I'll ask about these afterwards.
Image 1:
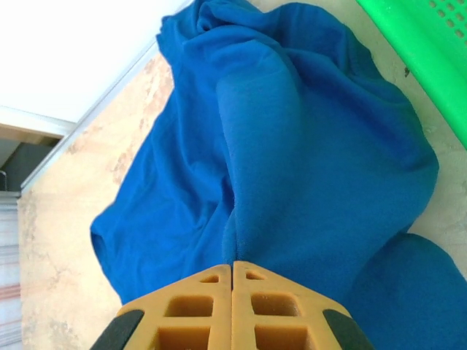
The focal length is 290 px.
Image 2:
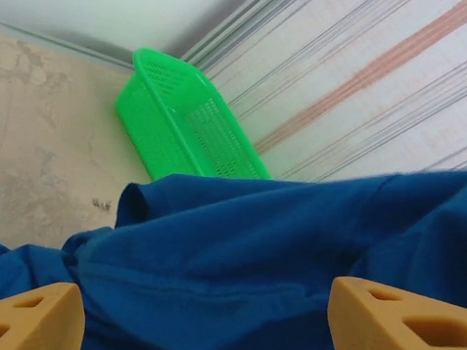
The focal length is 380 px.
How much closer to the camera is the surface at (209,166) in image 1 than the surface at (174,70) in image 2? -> 0.359 meters
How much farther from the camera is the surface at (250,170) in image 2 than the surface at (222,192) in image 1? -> 0.434 meters
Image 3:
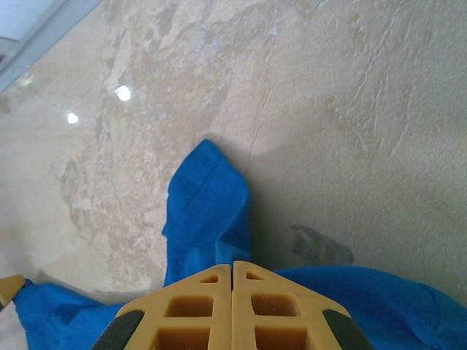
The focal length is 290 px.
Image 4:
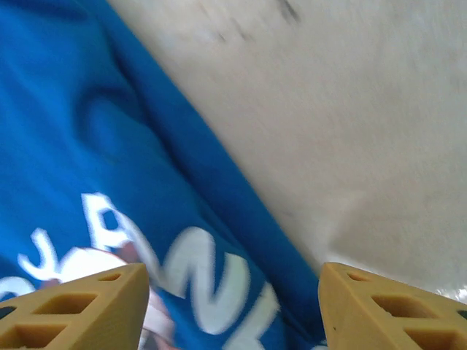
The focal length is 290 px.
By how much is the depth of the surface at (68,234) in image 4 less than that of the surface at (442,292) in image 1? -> 0.055 meters
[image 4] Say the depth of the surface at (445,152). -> About 0.084 meters
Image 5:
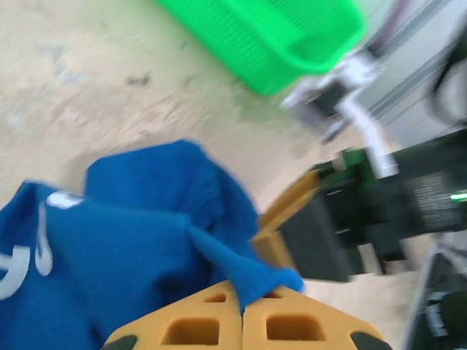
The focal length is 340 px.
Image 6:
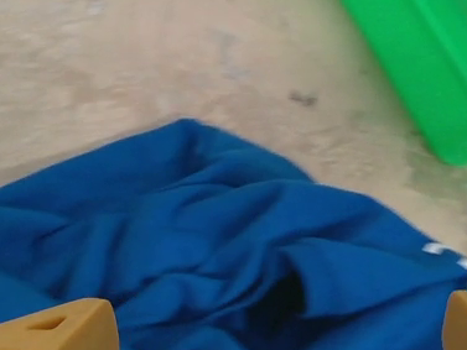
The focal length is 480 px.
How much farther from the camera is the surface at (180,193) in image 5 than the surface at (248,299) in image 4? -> 0.197 meters
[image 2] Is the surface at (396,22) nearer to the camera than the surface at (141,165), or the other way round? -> The surface at (141,165)
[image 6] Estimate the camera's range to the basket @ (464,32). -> About 0.615 meters
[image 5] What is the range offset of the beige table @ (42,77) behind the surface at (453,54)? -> About 0.179 meters
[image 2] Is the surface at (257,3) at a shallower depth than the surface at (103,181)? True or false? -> False
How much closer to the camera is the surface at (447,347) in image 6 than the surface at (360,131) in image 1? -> 0.137 meters
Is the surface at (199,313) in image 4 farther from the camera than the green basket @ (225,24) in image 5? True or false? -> False
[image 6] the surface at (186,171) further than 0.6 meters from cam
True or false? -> False
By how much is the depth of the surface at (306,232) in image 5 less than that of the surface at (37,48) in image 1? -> 0.299 meters
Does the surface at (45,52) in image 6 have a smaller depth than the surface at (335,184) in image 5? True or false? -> False
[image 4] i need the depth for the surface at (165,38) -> About 0.116 meters
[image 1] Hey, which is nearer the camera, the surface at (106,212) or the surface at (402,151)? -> The surface at (402,151)
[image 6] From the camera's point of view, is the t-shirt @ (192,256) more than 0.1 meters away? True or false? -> True
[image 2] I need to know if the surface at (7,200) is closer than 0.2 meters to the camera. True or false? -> False
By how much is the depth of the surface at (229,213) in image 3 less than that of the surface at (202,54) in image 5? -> 0.304 meters
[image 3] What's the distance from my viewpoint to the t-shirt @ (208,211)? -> About 0.173 meters
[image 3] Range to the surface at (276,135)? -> About 0.150 meters
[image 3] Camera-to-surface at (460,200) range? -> About 0.107 meters
